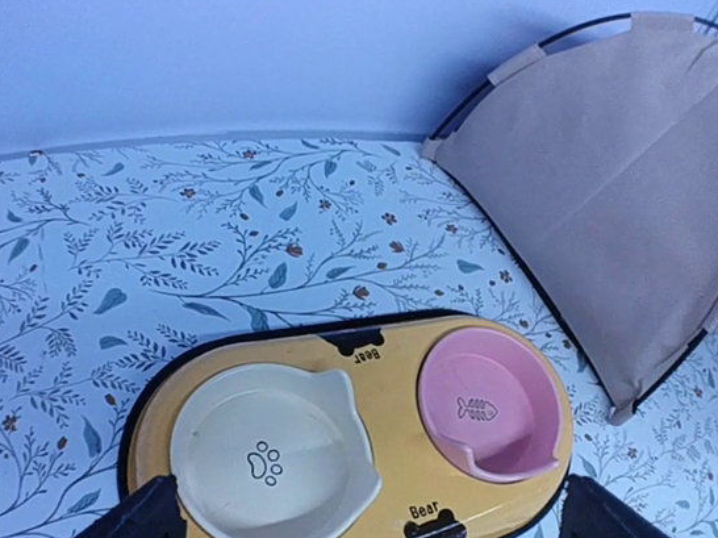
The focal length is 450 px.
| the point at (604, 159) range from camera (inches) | 15.4 |
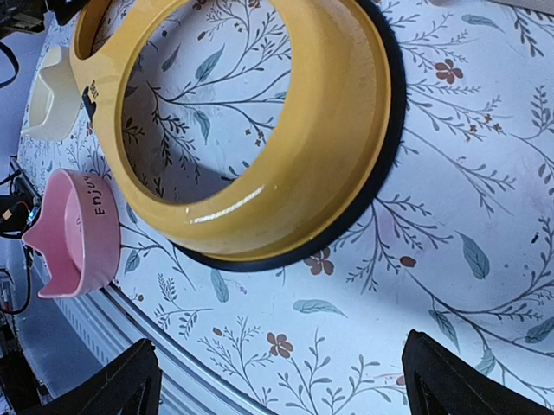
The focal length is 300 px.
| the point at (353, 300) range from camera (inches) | 5.9 |
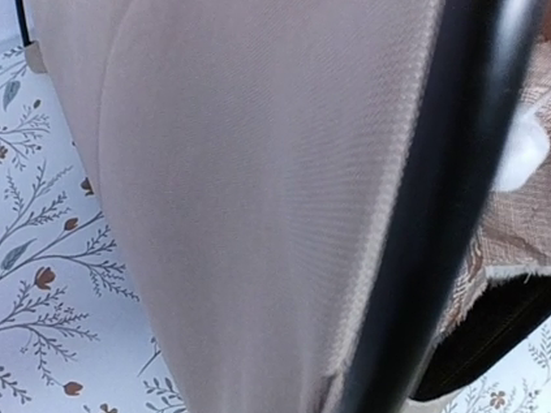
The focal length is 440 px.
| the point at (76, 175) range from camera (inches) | 12.0 |
